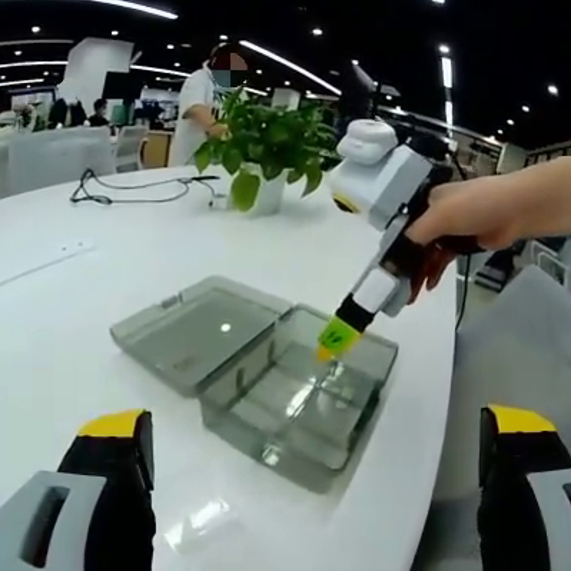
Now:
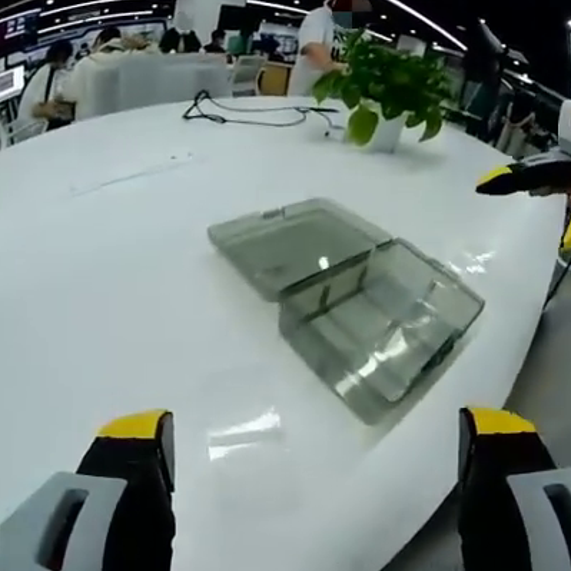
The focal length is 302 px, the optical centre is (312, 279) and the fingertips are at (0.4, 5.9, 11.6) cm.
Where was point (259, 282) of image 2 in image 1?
[173, 379]
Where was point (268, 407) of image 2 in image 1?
[214, 498]
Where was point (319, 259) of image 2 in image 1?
[227, 341]
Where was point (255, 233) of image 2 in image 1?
[157, 326]
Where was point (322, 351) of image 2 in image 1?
[252, 434]
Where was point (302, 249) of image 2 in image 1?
[207, 335]
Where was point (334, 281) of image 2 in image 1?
[246, 361]
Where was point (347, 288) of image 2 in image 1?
[259, 365]
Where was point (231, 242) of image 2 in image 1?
[135, 340]
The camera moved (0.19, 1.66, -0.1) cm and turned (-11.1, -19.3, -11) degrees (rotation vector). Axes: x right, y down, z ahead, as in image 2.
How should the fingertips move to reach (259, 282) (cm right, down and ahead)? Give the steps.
Match in image 1: (173, 379)
Lens distortion: too large to triangulate
Depth ≈ 23.9 cm
Right of the camera = (x - centre x) · depth / focal length = (259 - 312) · 23.9 / 302 = -4.2 cm
Down from the camera = (y - centre y) · depth / focal length = (282 - 279) · 23.9 / 302 = 0.2 cm
Offset = (right, down, depth) - fingertips = (-4.2, 0.2, 23.9) - (0.4, 5.9, 11.6) = (-4.6, -5.7, 12.3) cm
Between the fingers? no
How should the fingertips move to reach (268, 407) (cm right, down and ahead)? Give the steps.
Match in image 1: (214, 498)
Lens distortion: too large to triangulate
Depth ≈ 19.7 cm
Right of the camera ≈ -3.1 cm
Down from the camera ≈ 9.0 cm
Offset = (right, down, depth) - fingertips = (-3.1, 9.0, 19.7) - (0.4, 5.9, 11.6) = (-3.5, 3.1, 8.1) cm
Between the fingers? no
